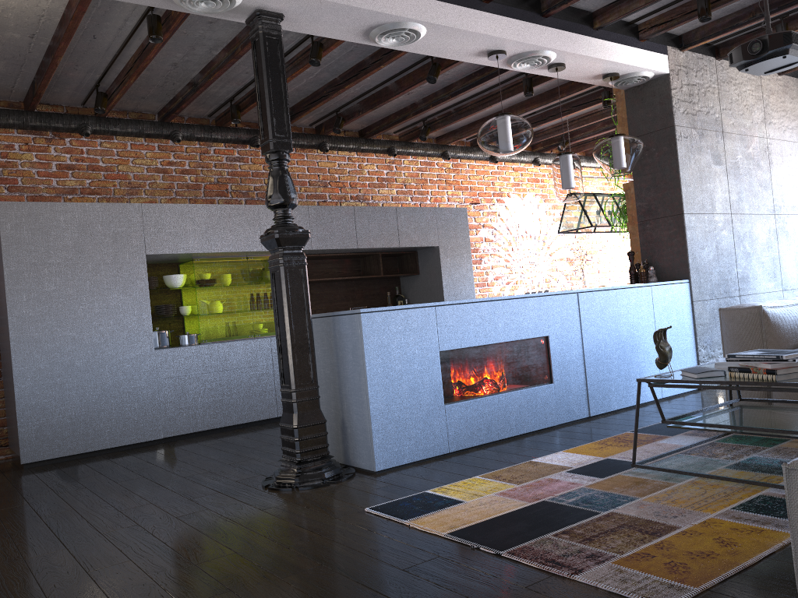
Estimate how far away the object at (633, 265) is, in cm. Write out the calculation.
Opposite edges: (632, 250), (634, 283)
Physical size ≈ 26.5 cm
Size in pixels = √((634 - 632)² + (283 - 250)²) = 33 px
Focal length ≈ 690 px
Depth = focal length × physical size / size in pixels = 690 × 26.5 / 33 = 554.1 cm
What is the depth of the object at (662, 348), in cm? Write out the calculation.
Opposite edges: (668, 326), (672, 376)
Physical size ≈ 22.1 cm
Size in pixels = √((672 - 668)² + (376 - 326)²) = 50 px
Depth = focal length × physical size / size in pixels = 690 × 22.1 / 50 = 305.0 cm
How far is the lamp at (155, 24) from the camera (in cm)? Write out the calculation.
Opposite edges: (151, 8), (154, 43)
Physical size ≈ 20.4 cm
Size in pixels = √((154 - 151)² + (43 - 8)²) = 35 px
Depth = focal length × physical size / size in pixels = 690 × 20.4 / 35 = 402.2 cm
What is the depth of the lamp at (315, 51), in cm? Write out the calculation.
Opposite edges: (318, 40), (314, 66)
Physical size ≈ 17.8 cm
Size in pixels = √((318 - 314)² + (66 - 40)²) = 26 px
Depth = focal length × physical size / size in pixels = 690 × 17.8 / 26 = 472.4 cm
